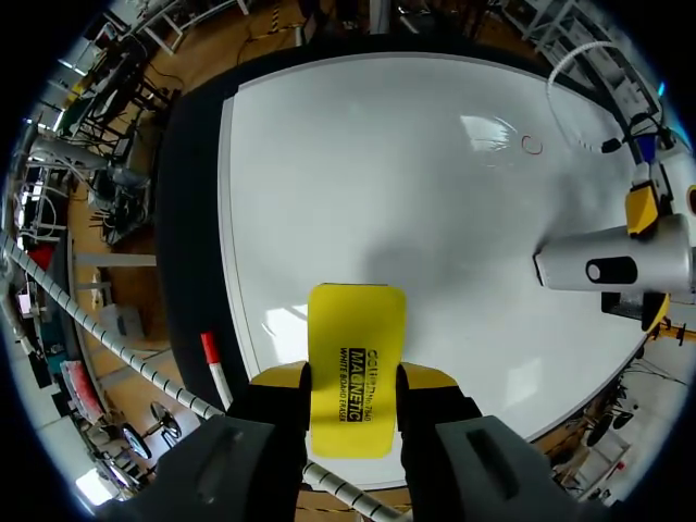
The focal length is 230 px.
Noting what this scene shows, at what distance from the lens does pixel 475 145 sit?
20.0cm

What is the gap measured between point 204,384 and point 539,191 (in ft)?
1.59

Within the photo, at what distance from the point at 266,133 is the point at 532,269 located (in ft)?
1.09

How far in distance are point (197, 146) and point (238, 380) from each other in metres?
0.30

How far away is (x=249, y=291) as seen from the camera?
0.21m

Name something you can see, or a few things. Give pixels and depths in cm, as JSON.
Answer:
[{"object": "yellow eraser", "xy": [356, 327], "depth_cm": 10.2}]

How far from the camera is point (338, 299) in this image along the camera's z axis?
0.340 ft

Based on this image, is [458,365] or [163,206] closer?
[458,365]

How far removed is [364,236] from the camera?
207 millimetres

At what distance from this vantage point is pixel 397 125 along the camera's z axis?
0.674 ft

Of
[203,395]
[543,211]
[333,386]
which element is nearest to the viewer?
[333,386]

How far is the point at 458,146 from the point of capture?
0.661 ft

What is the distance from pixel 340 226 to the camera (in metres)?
0.21

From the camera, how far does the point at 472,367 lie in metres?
0.20

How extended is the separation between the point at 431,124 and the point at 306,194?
0.506ft

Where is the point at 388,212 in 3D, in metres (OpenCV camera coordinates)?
(0.032, -0.050, 0.206)

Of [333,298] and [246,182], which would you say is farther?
[246,182]

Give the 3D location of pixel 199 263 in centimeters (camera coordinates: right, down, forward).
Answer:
(-17.8, -0.3, 22.2)
